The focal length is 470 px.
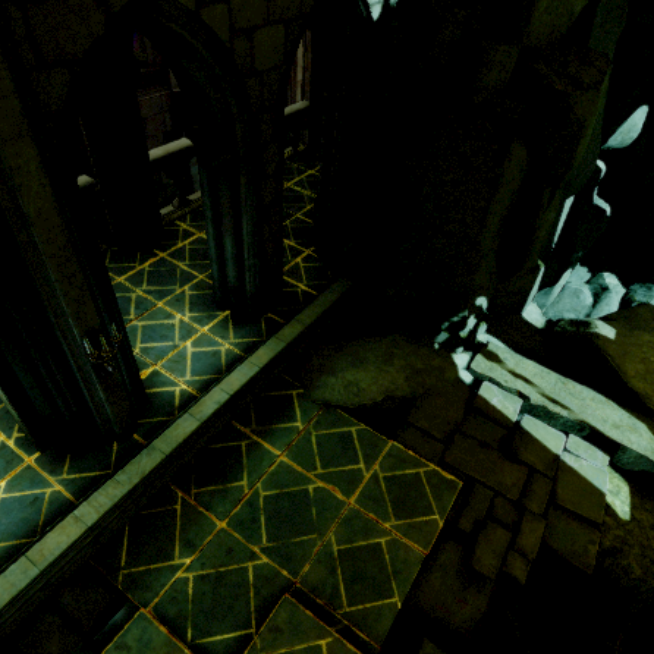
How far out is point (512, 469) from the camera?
6757 mm

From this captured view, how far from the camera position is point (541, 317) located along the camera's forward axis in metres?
9.72

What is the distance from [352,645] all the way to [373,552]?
1019 mm

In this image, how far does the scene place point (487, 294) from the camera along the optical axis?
27.0ft

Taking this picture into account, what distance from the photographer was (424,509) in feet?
20.3

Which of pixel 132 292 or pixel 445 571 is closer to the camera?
pixel 445 571

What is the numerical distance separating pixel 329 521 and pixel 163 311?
14.3 feet

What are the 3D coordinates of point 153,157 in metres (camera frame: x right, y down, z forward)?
(-3.32, -3.26, 9.10)

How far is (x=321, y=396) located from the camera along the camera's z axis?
7.31 m

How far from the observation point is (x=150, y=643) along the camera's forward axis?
4963mm

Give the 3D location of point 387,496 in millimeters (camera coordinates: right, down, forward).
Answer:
(820, 2243, 6299)

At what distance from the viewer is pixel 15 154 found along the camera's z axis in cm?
360

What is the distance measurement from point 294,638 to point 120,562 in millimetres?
2146

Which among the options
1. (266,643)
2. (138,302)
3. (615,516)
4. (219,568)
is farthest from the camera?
(138,302)

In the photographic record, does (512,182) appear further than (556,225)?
No

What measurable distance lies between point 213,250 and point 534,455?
226 inches

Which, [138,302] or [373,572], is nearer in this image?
[373,572]

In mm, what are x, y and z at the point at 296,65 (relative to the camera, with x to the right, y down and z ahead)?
(-1433, -12682, 22322)

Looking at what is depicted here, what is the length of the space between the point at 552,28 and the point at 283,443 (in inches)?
298

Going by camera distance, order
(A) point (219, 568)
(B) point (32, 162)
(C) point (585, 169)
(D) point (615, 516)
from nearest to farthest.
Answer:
(B) point (32, 162) < (A) point (219, 568) < (D) point (615, 516) < (C) point (585, 169)

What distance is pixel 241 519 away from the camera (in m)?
5.99

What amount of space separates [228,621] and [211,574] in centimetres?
52

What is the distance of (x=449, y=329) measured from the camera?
8.19 metres
